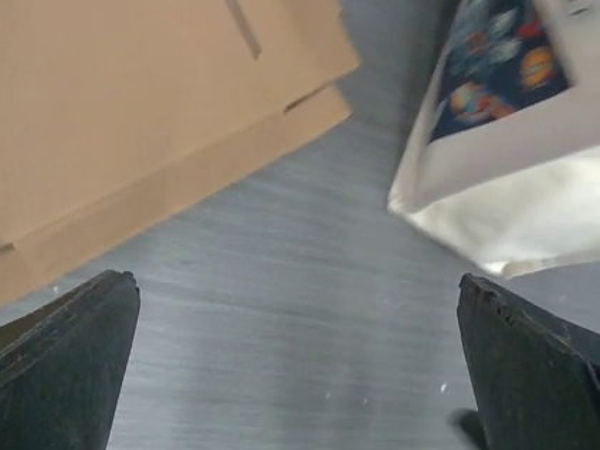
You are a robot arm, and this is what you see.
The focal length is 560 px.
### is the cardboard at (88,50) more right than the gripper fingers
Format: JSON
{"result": false}

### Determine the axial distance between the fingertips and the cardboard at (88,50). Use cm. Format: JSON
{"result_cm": 20.7}

